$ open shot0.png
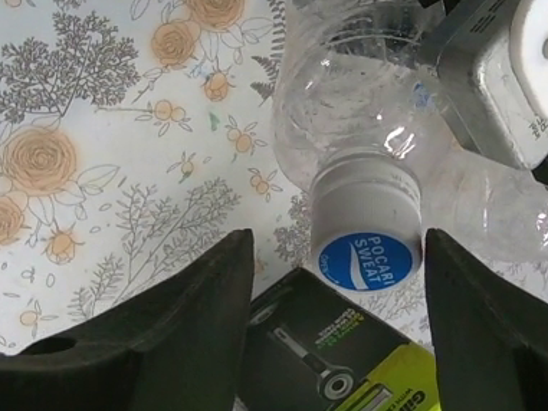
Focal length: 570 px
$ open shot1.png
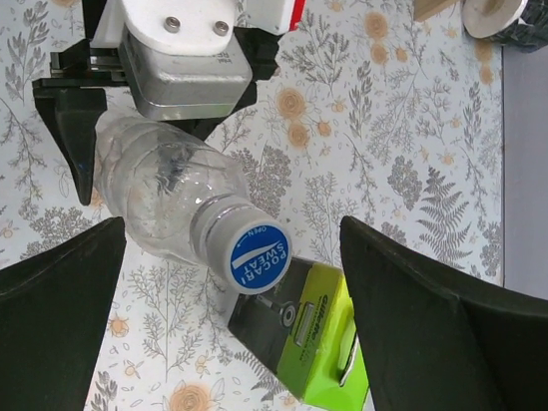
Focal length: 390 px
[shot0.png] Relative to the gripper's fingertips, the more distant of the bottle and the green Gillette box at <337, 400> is the green Gillette box.
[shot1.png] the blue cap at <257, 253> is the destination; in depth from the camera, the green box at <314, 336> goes closer
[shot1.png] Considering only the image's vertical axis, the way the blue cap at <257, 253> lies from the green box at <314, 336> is up.
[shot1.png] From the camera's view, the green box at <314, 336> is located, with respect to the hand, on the right.
